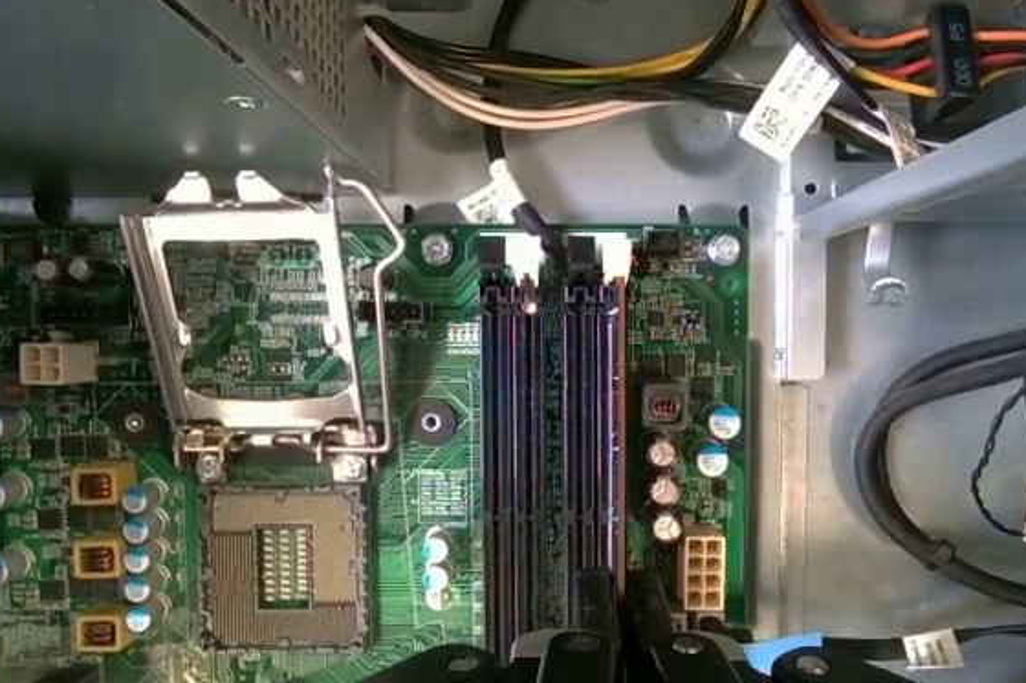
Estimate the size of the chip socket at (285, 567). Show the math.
Actual size ≈ 4.0 cm
Endpoints: (203, 569), (363, 567)
Apparent size = √((363 - 203)² + (569 - 567)²) = 160 px
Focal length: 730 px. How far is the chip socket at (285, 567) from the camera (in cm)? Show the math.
Depth = focal length · actual size / apparent size = 730 · 4.0 / 160 = 18.2 cm
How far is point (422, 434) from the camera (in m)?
0.183
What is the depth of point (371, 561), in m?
0.185
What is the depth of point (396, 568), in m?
0.185
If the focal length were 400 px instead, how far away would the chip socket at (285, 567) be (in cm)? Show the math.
Depth = focal length · actual size / apparent size = 400 · 4.0 / 160 = 10.0 cm
